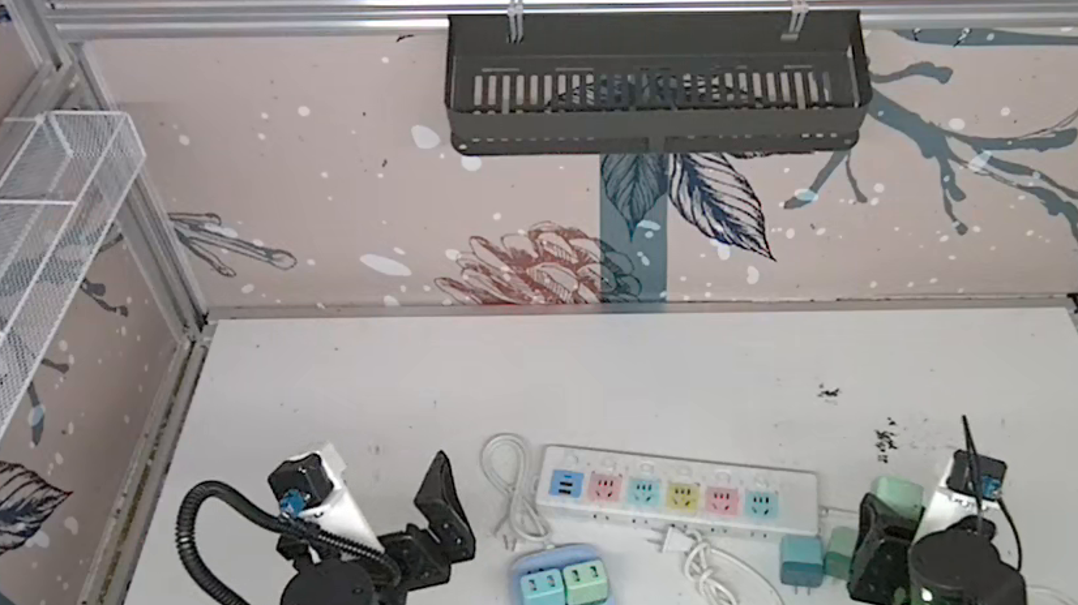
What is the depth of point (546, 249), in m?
1.213
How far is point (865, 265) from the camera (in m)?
1.230
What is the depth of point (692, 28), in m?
0.932
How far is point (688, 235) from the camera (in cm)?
120.2
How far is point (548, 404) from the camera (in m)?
1.136
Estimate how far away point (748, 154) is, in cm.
111.8
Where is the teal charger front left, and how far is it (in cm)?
(542, 591), 89.3 cm
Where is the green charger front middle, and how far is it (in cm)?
(581, 584), 90.3 cm
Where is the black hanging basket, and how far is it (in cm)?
(534, 85), 108.2 cm
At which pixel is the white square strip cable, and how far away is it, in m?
(732, 588), 0.967 m
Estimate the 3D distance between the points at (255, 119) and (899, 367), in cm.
81.6
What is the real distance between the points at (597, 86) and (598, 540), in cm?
50.9
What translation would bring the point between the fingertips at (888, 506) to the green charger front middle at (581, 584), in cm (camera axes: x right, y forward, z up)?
-26.8, 7.8, -8.4
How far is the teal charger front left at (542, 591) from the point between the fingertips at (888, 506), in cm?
32.4
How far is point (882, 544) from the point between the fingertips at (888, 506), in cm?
11.4
